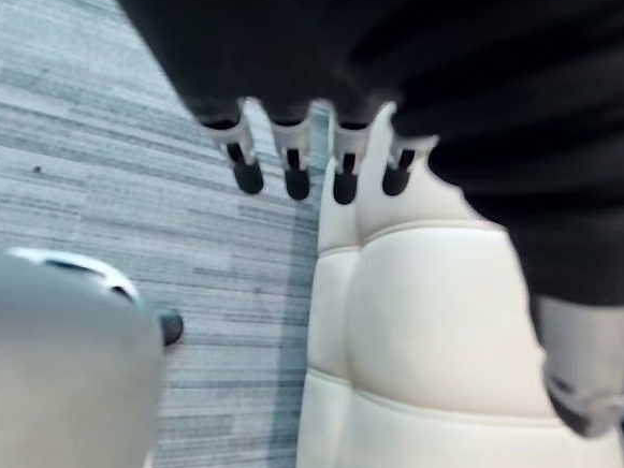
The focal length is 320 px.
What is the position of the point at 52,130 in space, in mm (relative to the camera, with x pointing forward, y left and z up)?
(577, 433, 172)

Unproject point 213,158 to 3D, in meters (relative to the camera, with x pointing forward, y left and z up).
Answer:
(0.664, 0.195, 0.149)

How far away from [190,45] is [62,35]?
776mm

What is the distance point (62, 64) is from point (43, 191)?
0.790ft

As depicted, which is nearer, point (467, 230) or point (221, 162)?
point (467, 230)

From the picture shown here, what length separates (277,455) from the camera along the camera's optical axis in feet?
1.819

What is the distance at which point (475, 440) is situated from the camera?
0.921 feet

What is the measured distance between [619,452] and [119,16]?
3.397 feet

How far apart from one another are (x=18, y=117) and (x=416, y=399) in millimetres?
725

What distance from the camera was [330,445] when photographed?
15.98 inches

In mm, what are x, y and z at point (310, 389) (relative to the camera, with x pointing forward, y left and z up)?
(490, 2, -240)

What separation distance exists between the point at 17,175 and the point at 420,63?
2.203 ft

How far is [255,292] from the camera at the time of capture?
62.0cm

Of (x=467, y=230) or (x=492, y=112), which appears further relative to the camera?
(x=467, y=230)

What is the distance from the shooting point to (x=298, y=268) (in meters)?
0.664

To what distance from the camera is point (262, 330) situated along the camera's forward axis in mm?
605

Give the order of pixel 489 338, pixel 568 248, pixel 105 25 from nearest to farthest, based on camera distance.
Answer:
pixel 568 248 < pixel 489 338 < pixel 105 25

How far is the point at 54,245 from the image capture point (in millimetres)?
530

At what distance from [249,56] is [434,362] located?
1.048ft

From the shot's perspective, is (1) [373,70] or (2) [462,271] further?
(2) [462,271]

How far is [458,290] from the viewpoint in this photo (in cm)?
32.5

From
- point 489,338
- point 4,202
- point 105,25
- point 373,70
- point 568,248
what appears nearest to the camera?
point 373,70

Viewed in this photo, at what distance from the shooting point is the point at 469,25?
69 mm
